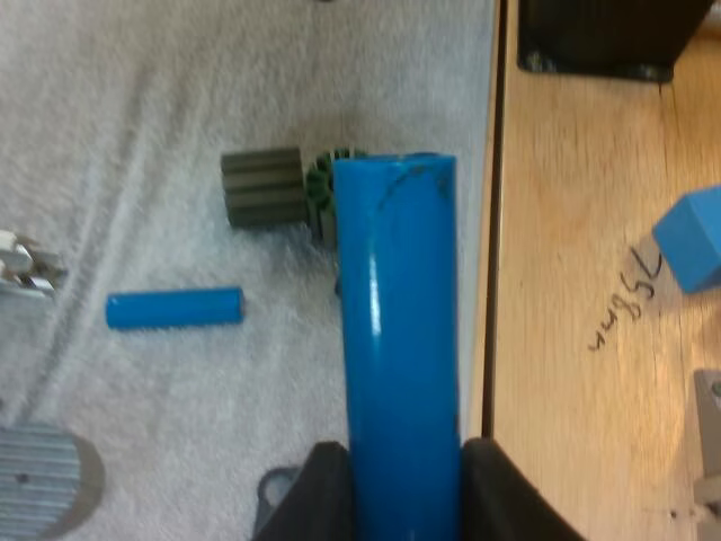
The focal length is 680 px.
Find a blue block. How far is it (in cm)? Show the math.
Location: (691, 237)
Opposite edges: (686, 194), (686, 292)
Size in pixels = 292 - 194 = 98 px
Physical size ≈ 5.2 cm
Depth = focal length * physical size / size in pixels = 680 * 5.2 / 98 = 36.1 cm
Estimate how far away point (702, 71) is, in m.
0.421
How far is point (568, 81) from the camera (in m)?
0.414
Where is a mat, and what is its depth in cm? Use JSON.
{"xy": [169, 389], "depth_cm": 33.4}
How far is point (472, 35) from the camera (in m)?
0.425
